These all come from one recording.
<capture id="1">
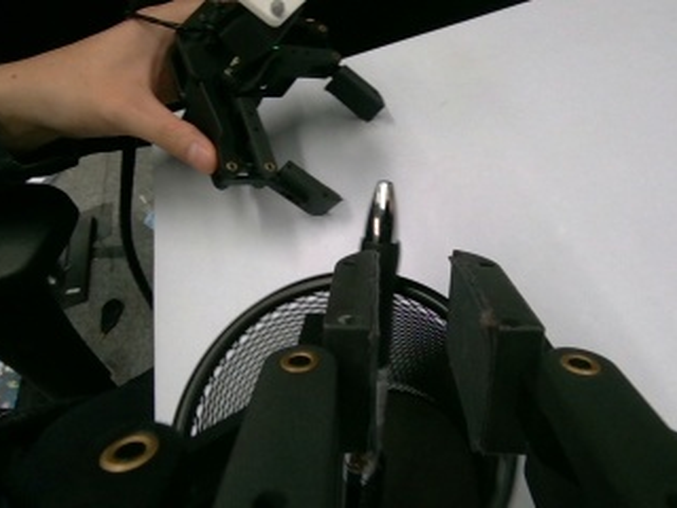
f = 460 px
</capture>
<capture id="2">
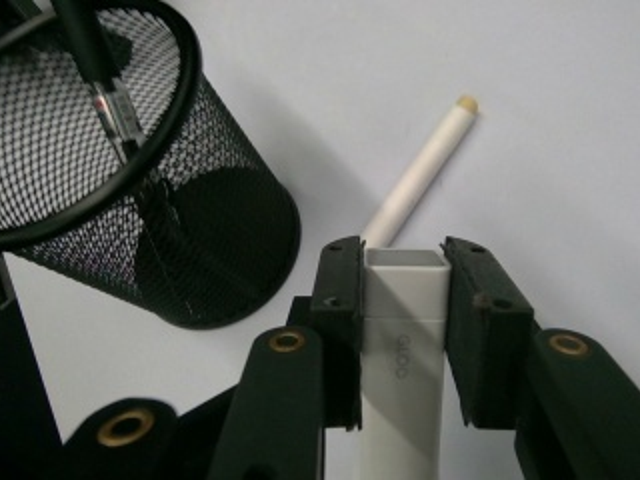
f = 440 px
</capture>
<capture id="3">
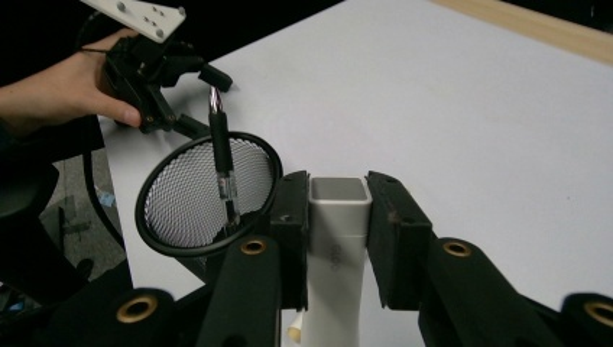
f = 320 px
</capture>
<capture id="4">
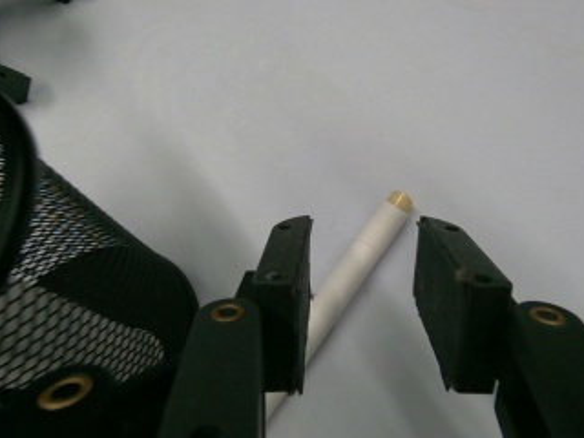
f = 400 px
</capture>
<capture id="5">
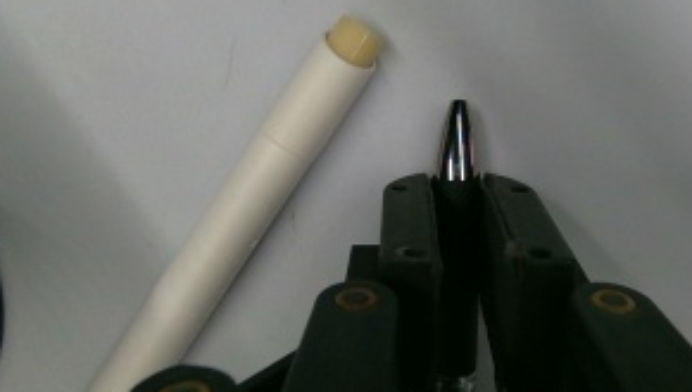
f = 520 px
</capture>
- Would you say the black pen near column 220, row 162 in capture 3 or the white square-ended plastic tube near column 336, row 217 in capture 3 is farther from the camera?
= black pen
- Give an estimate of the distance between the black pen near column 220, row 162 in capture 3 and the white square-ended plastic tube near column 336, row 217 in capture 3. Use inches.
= 5.1
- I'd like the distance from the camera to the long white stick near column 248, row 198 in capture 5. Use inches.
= 4.2
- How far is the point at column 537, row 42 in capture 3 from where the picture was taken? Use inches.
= 14.8
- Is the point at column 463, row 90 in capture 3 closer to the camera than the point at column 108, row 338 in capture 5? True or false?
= False.
